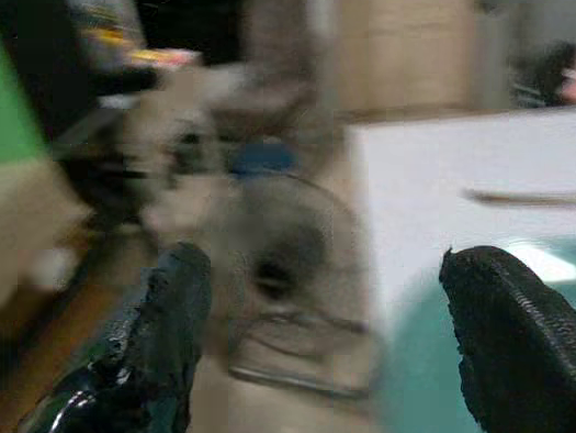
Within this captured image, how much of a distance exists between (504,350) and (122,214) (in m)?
0.911

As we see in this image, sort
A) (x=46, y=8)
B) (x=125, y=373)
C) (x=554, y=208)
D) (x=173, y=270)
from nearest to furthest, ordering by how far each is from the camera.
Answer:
(x=125, y=373), (x=173, y=270), (x=554, y=208), (x=46, y=8)

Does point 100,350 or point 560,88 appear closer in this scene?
point 100,350

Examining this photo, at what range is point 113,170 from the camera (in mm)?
916

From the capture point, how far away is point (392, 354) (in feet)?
0.738

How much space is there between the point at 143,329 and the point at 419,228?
13.68 inches

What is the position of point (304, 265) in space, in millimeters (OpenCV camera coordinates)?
(35, 104, 948)

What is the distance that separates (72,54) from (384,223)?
749 millimetres

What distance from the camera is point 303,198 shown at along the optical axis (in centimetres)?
91.9

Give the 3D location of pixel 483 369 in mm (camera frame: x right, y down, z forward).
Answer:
(36, 28, 81)

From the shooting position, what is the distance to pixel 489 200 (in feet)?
1.342

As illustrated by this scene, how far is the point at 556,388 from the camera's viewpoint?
6.1 cm

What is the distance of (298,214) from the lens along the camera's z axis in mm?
943

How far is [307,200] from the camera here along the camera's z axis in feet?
3.000

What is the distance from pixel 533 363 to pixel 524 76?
936 millimetres

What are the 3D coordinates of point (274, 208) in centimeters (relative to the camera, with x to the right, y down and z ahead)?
(-2.8, -1.7, 95.9)

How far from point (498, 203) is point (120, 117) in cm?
78.3

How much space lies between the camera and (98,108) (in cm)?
89.5

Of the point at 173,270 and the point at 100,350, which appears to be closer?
the point at 100,350

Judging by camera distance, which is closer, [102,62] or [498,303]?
[498,303]

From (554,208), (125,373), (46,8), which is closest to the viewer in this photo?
(125,373)

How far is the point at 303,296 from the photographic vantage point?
945 mm

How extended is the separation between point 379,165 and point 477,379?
445mm
